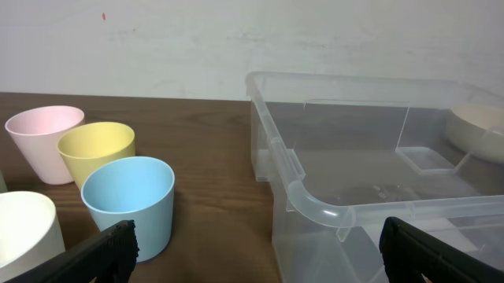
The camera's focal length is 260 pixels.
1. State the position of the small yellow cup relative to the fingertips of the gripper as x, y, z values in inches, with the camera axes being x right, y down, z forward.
(-7.6, -1.2, 8.6)
